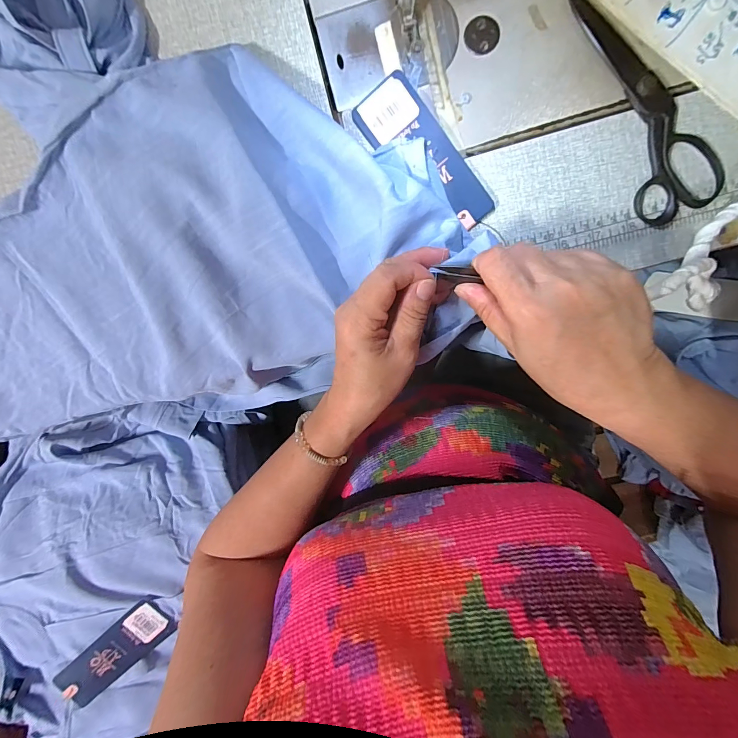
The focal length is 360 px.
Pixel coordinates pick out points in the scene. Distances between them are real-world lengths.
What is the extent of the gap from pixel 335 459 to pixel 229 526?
11.4 centimetres

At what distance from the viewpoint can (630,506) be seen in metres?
0.598

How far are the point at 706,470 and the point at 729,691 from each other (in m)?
0.116

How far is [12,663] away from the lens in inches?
15.30

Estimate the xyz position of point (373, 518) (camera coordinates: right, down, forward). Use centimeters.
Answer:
(0.3, 10.9, 26.3)

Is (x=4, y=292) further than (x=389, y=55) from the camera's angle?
Yes

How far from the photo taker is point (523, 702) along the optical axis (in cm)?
16.3

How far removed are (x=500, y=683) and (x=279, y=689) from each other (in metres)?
0.119

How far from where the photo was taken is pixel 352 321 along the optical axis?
0.738 ft

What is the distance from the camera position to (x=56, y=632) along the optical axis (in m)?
0.384

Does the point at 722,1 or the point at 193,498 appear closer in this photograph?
the point at 722,1

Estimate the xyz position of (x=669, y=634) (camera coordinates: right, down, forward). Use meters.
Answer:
(0.146, 0.129, 0.175)

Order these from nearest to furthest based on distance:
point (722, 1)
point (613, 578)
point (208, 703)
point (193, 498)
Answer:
point (613, 578), point (208, 703), point (722, 1), point (193, 498)

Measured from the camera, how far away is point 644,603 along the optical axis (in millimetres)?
188

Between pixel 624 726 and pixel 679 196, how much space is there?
32.5cm

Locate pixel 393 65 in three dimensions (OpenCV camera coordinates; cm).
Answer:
(1.8, -22.1, 26.2)

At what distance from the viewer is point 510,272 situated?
0.201 metres

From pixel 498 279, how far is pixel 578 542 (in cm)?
16.1

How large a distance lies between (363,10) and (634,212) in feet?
0.806

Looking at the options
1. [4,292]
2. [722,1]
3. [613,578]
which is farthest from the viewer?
[4,292]

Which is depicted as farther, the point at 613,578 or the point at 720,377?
the point at 720,377

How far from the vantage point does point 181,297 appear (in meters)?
0.280

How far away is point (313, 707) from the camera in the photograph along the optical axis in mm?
185
